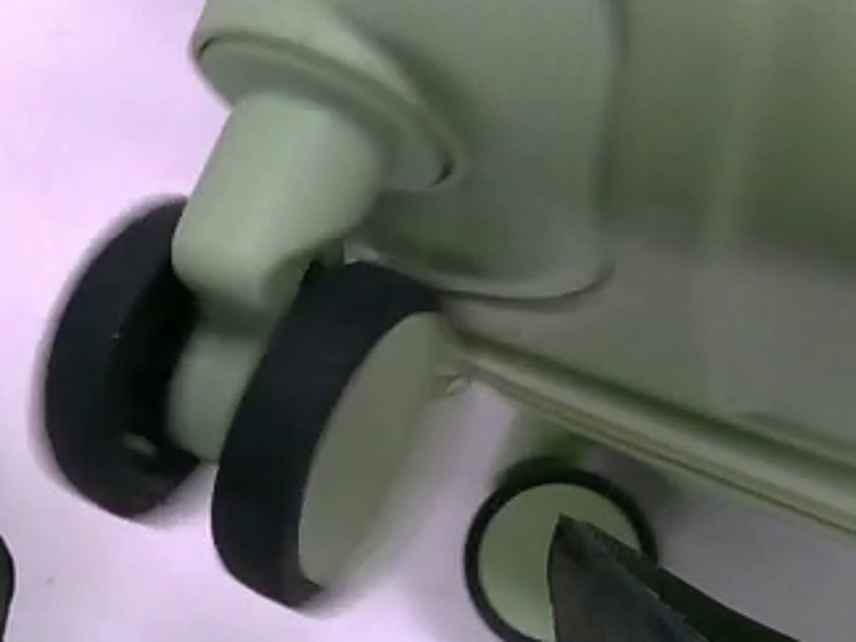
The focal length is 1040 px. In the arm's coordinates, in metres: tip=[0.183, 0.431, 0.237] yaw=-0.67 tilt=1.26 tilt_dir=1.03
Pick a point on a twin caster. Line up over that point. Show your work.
Twin caster: pixel (310, 437)
Going straight down, the gripper lands at: (272, 548)
Gap right in the image: about 0.010 m
Gap up in the image: about 0.013 m
Image right, in the arm's axes = (cos(yaw), sin(yaw)) = (cos(-0.67), sin(-0.67)) = (0.784, -0.621)
Image up, in the arm's axes = (-sin(yaw), cos(yaw)) = (0.621, 0.784)
Move = gap right * image right + gap up * image up = 0.010 * (0.784, -0.621) + 0.013 * (0.621, 0.784) = (0.016, 0.004) m
Target = tip + move = (0.183, 0.431) + (0.016, 0.004) = (0.199, 0.435) m
Length of the move = sqrt(0.016^2 + 0.004^2) = 0.016 m
Lined up before the move (within 0.02 m)? 0.016 < 0.02, so yes
